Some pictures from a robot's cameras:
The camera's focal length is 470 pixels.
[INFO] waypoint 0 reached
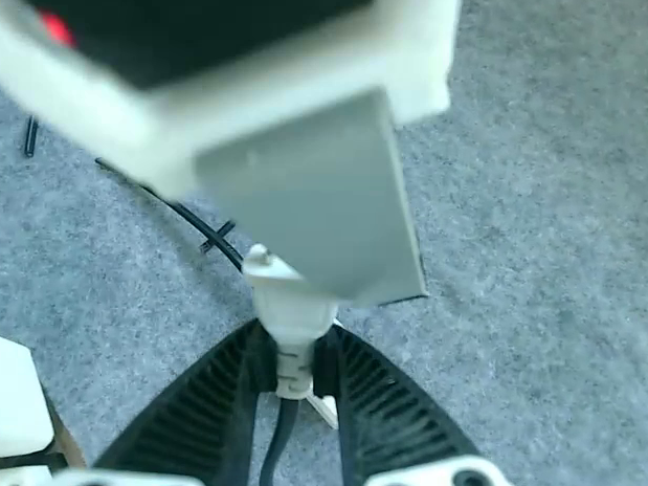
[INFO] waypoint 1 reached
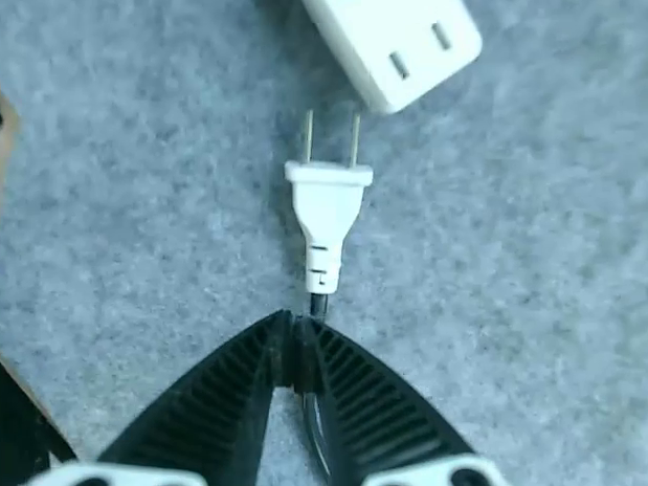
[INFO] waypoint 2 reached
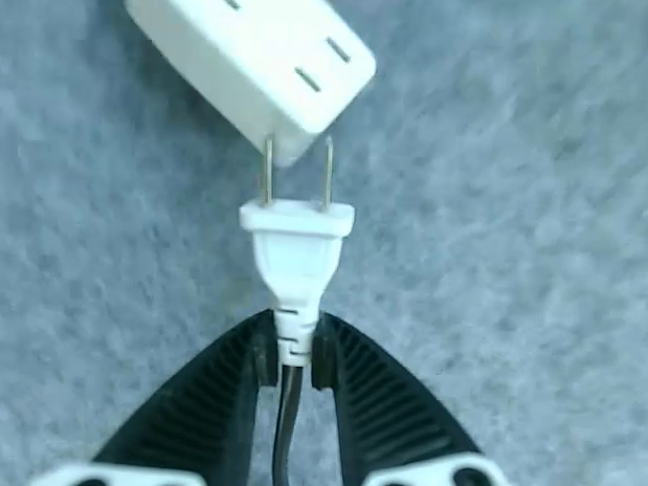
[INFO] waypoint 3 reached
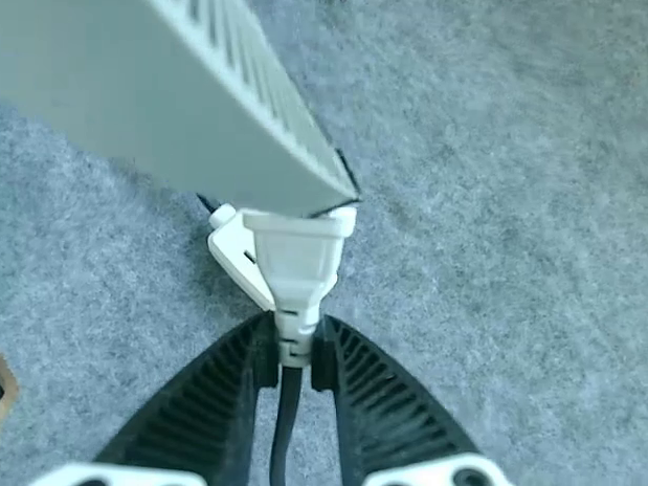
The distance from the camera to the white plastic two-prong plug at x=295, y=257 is 110 mm.
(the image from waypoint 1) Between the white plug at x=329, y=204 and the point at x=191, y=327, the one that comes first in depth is the white plug at x=329, y=204.
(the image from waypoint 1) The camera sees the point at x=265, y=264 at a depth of 145 mm.
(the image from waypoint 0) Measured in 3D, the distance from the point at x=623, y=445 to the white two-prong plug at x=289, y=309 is 174 mm.
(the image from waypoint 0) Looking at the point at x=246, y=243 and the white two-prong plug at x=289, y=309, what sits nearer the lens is the white two-prong plug at x=289, y=309.
